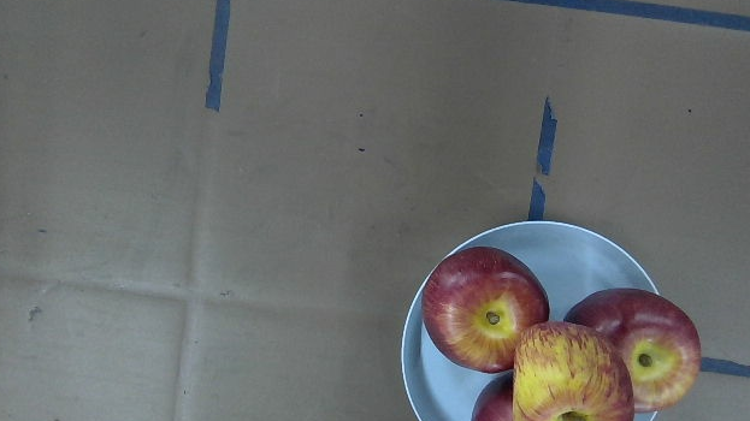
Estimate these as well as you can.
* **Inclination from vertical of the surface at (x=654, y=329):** 84 deg
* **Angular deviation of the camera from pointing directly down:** 3 deg
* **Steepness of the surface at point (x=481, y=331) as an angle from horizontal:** 7 deg
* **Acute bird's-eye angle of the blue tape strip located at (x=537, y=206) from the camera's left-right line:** 82 deg
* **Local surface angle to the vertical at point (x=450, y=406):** 82 deg
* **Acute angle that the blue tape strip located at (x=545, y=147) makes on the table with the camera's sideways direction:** 83 deg
